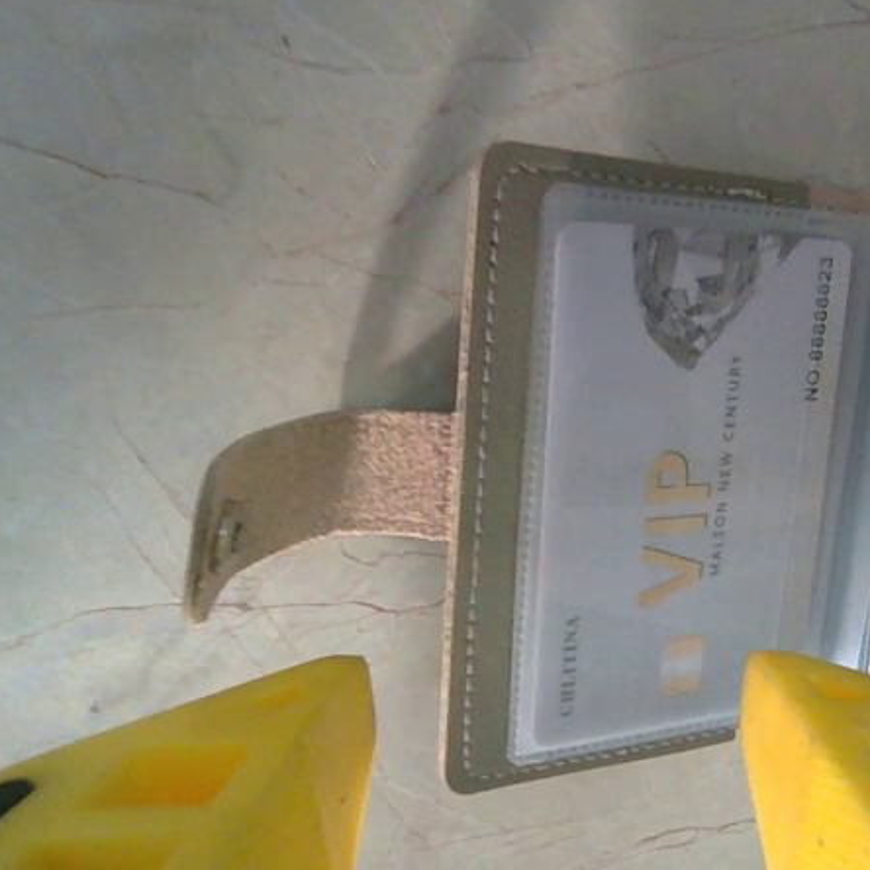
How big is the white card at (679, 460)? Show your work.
Actual span: about 9.0 cm
Endpoints: (657, 740), (698, 230)
Span in the image = sqrt((698 - 657)^2 + (740 - 230)^2) = 512 px
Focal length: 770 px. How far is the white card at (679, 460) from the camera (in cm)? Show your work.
Distance = focal length * actual span / span in the image = 770 * 9.0 / 512 = 13.5 cm
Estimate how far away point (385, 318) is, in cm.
12.7
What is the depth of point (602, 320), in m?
0.12
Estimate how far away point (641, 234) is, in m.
0.12
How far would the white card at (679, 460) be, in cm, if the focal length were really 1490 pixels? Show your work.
Distance = focal length * actual span / span in the image = 1490 * 9.0 / 512 = 26.2 cm
